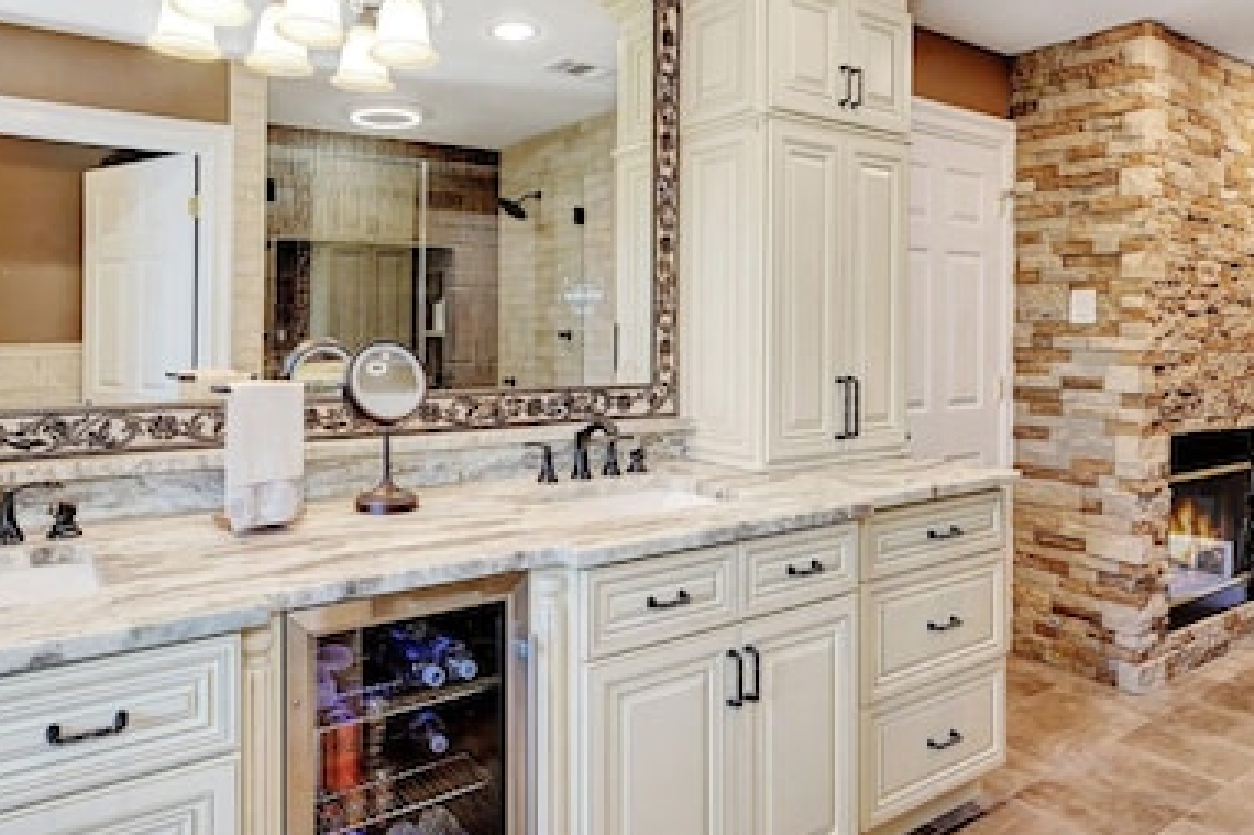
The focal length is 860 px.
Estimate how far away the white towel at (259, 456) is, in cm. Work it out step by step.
Edge pixels: (264, 380), (264, 530)
Actual size ≈ 29.4 cm
Size in the image = 530 - 380 = 150 px
Distance = focal length · actual size / size in the image = 860 · 29.4 / 150 = 168.6 cm
